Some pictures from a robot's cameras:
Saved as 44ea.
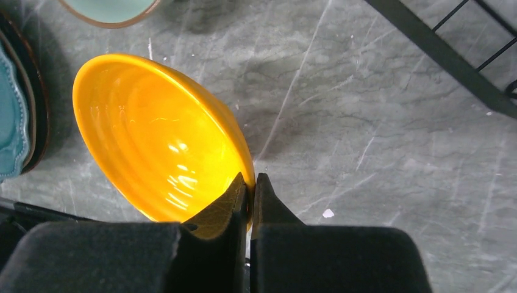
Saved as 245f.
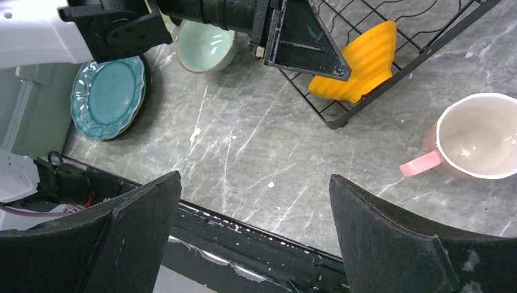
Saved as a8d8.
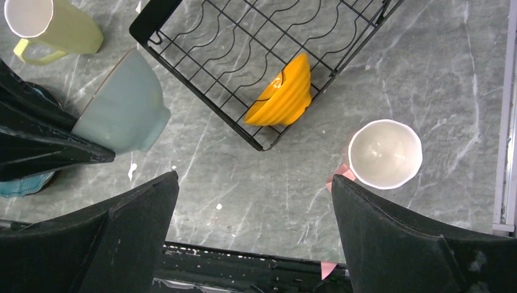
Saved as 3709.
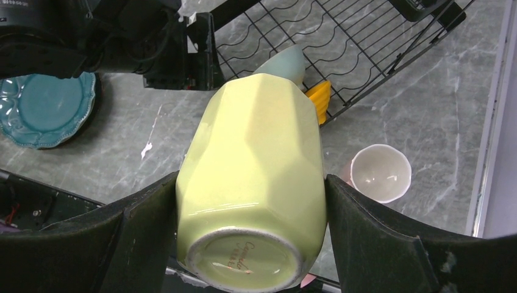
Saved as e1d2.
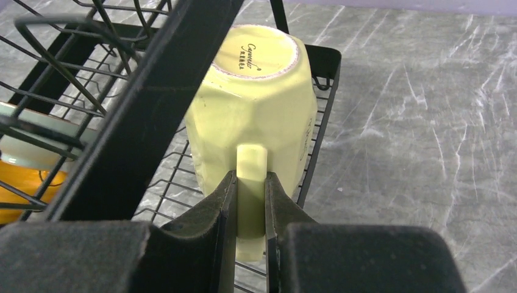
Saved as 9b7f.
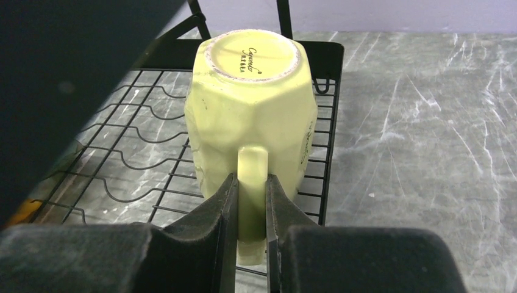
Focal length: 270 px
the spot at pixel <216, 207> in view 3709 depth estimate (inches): 4
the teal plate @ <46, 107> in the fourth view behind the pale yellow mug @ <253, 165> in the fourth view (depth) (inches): 16
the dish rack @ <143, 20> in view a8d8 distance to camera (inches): 16
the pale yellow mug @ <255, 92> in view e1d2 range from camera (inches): 5
